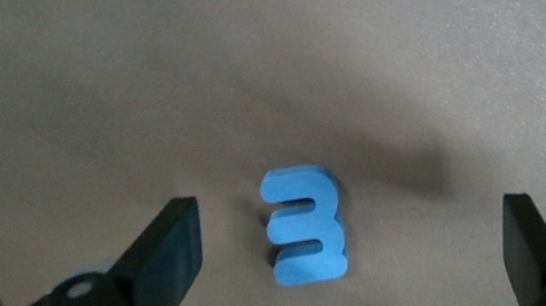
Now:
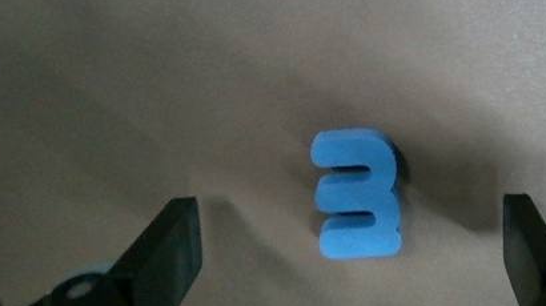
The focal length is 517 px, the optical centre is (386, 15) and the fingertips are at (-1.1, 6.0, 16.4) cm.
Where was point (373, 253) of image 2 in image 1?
[323, 277]
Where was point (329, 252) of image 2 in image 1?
[284, 280]
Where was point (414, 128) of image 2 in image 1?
[358, 151]
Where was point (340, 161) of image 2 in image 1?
[287, 196]
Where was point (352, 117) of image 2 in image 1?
[296, 151]
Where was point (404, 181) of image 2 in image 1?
[346, 208]
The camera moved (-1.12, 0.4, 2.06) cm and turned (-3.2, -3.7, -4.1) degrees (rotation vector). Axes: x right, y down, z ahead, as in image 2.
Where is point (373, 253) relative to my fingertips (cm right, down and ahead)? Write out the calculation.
Same point in image 1: (323, 277)
Lens distortion: small
With the camera's turn undone = (323, 277) rotated by (3.2, 3.7, 4.1) degrees = (341, 236)
Parallax in x = 341 - 373 = -32 px
Pixels from centre = 341 - 386 = -45 px
Depth = (focal length * move right - pixels from centre * move ahead) / parallax = (517 * (-1.12) - (-45) * 2.06) / (-32) = (-579.04 - (-92.7)) / (-32) = -486.34 / (-32) = 15.2 cm
Right of the camera = (x - centre x) * depth / focal length = (373 - 386) * 15.2 / 517 = -0.4 cm
Down from the camera = (y - centre y) * depth / focal length = (253 - 15) * 15.2 / 517 = 7.0 cm
From the fingertips = (right, down, depth) - fingertips = (-0.4, 7.0, 15.2) - (-1.1, 6.0, 16.4) = (0.7, 1.0, -1.2) cm
Between the fingers? yes
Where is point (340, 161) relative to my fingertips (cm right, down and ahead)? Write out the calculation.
Same point in image 1: (287, 196)
Lens distortion: small
With the camera's turn undone = (287, 196) rotated by (3.2, 3.7, 4.1) degrees = (311, 156)
Parallax in x = 311 - 340 = -29 px
Pixels from centre = 311 - 386 = -75 px
Depth = (focal length * move right - pixels from centre * move ahead) / parallax = (517 * (-1.12) - (-75) * 2.06) / (-29) = (-579.04 - (-154.5)) / (-29) = -424.54 / (-29) = 14.6 cm
Right of the camera = (x - centre x) * depth / focal length = (340 - 386) * 14.6 / 517 = -1.3 cm
Down from the camera = (y - centre y) * depth / focal length = (161 - 15) * 14.6 / 517 = 4.1 cm
From the fingertips = (right, down, depth) - fingertips = (-1.3, 4.1, 14.6) - (-1.1, 6.0, 16.4) = (-0.2, -1.9, -1.8) cm
Between the fingers? no
